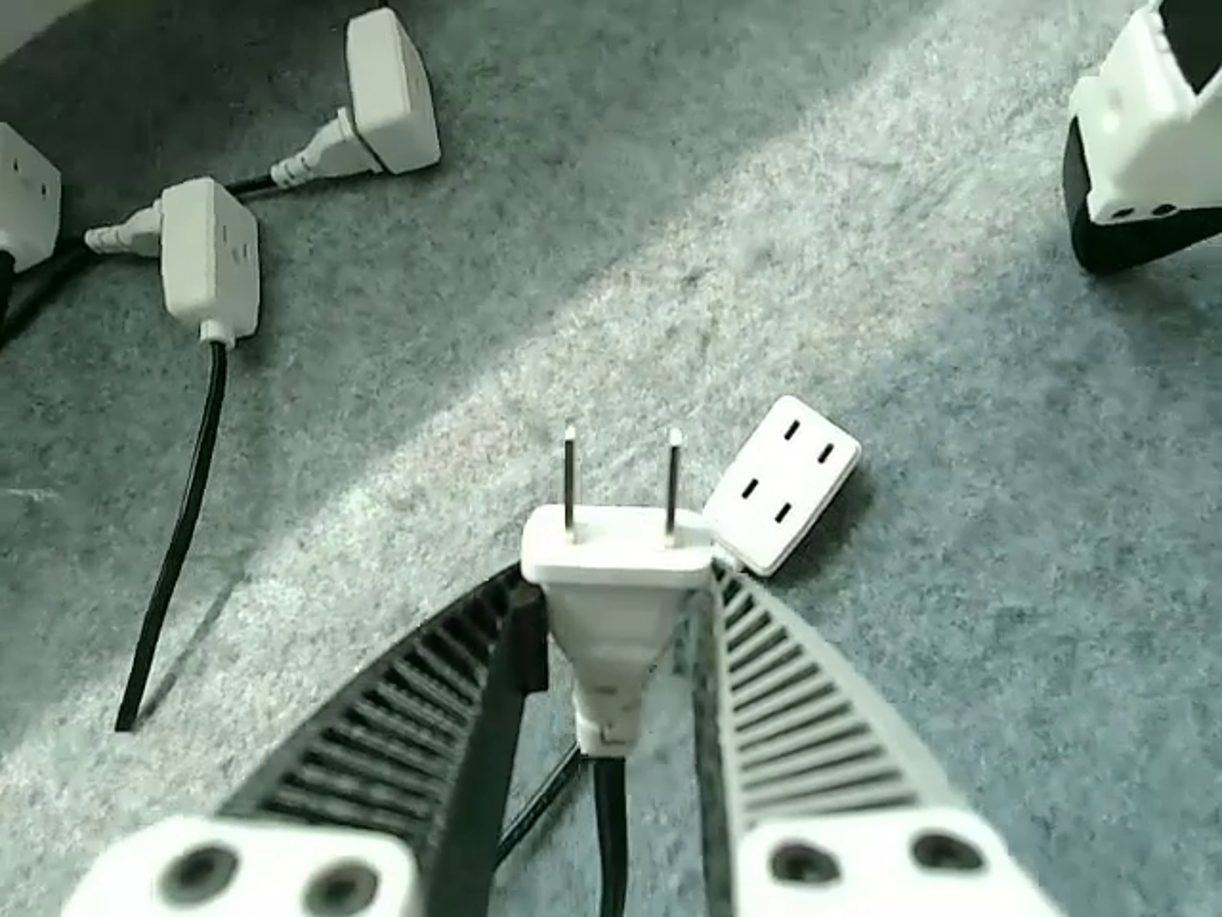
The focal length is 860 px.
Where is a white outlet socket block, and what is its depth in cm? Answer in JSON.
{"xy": [783, 484], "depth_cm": 25.4}
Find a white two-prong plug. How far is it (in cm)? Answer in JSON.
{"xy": [608, 551], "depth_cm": 11.4}
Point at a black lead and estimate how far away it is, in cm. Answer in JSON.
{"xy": [199, 459], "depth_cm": 28.1}
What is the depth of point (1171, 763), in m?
0.240
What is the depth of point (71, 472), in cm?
30.1
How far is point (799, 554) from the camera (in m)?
0.268
